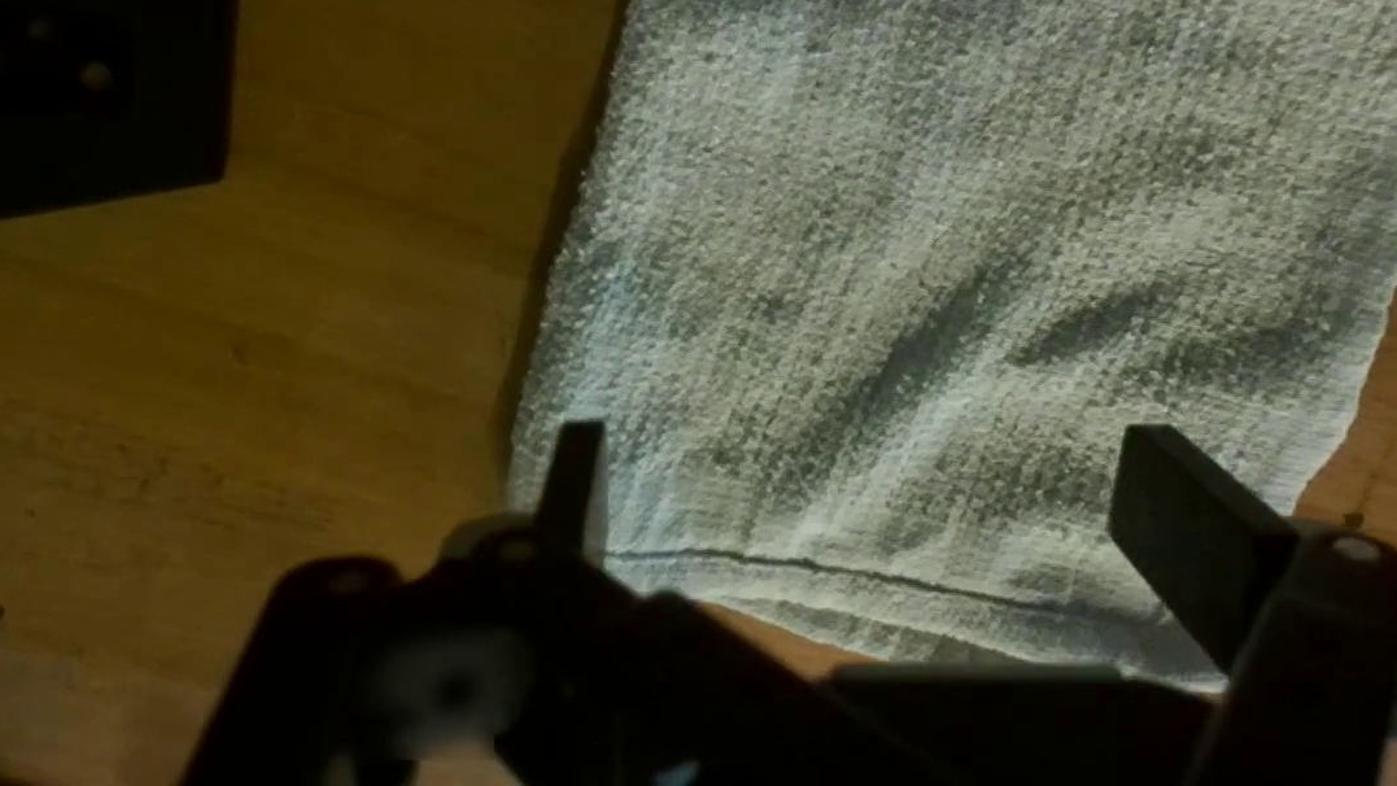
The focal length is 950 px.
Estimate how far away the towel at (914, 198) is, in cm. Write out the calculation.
True size ≈ 19.2 cm
Endpoints: (603, 118), (1384, 320)
Size in pixels = √((1384 − 603)² + (320 − 118)²) = 807 px
Distance from the camera = focal length × true size / size in pixels = 950 × 19.2 / 807 = 22.6 cm
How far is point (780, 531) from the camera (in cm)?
25.9
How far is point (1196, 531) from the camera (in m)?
0.14
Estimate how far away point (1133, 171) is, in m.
0.23
